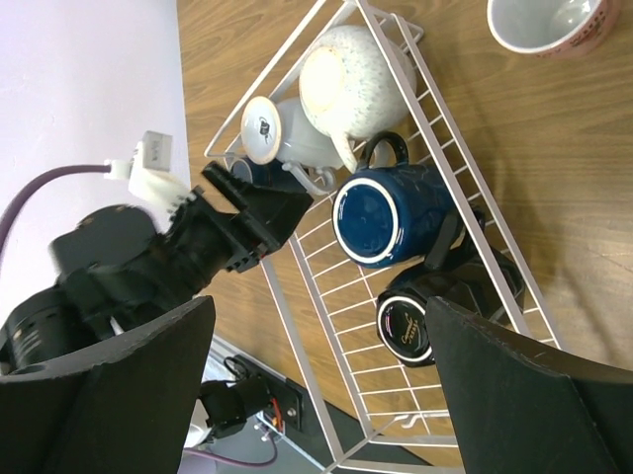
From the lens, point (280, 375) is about 67.2 centimeters away.
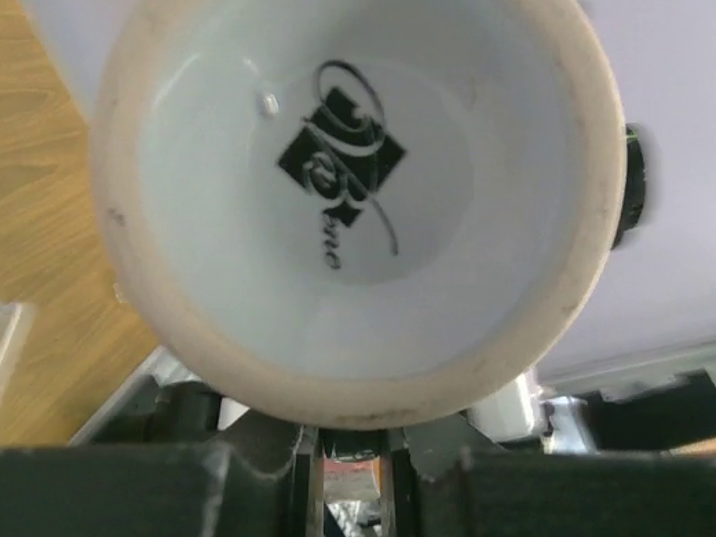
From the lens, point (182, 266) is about 7.1 centimeters away.
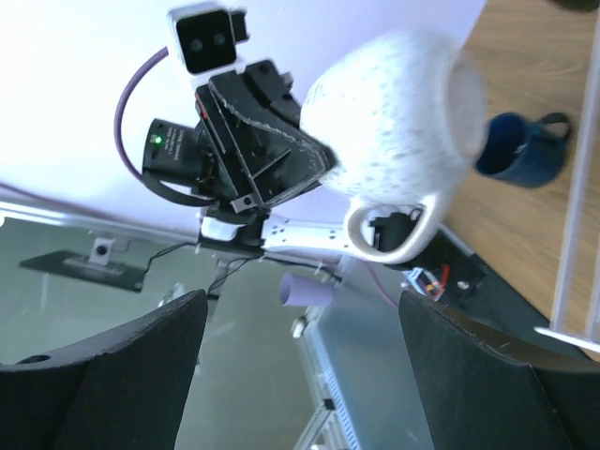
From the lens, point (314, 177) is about 20.7 centimeters away.
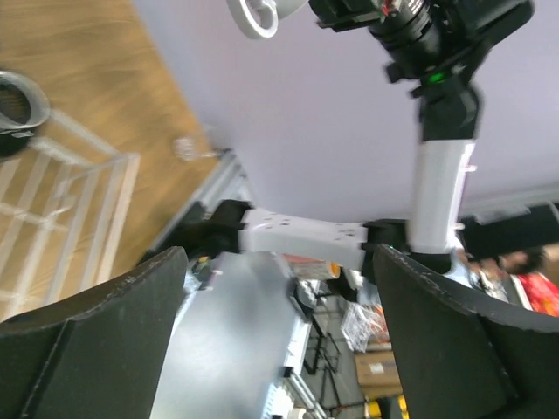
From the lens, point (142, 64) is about 63.4 centimeters away.
